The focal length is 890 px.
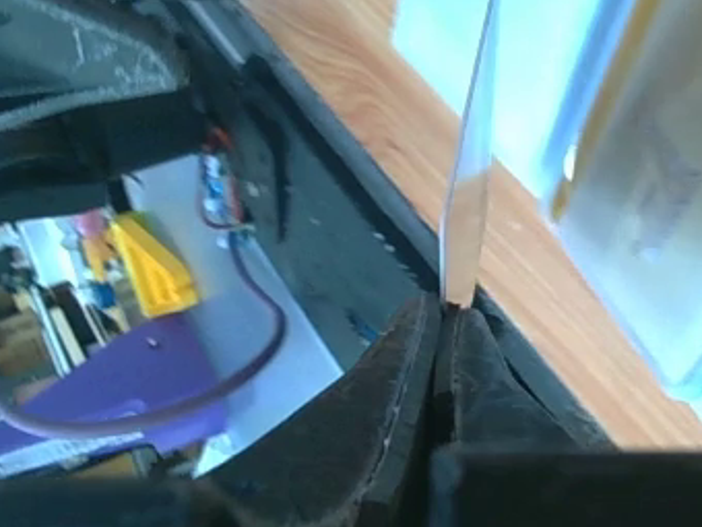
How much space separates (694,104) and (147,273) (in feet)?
2.342

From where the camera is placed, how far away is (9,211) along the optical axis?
440 millimetres

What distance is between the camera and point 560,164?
0.685 ft

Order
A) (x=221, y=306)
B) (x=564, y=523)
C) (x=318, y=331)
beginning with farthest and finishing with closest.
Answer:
(x=221, y=306) → (x=318, y=331) → (x=564, y=523)

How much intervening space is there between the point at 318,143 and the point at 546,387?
16.2 cm

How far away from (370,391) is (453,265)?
4.6 cm

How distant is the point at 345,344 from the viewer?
0.437 metres

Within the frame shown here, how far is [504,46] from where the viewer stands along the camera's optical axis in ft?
0.692

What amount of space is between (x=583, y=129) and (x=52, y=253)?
1394mm

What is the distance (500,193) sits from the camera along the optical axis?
0.256 metres

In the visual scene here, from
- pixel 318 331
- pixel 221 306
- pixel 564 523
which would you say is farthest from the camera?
pixel 221 306

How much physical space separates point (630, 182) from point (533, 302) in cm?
8.4

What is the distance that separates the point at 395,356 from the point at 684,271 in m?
0.088

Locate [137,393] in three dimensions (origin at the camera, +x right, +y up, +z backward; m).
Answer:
(-0.184, -0.114, -0.829)

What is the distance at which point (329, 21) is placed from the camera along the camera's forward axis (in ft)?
1.072

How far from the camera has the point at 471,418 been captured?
0.301 feet

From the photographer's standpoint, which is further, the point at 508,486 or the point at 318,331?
the point at 318,331

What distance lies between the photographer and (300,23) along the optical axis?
1.162ft

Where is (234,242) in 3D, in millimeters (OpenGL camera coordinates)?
(-68, 13, -558)

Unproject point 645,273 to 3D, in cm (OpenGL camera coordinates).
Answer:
(6.6, -0.2, -19.0)

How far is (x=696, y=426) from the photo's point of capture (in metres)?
0.211

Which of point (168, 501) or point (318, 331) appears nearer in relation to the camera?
point (168, 501)
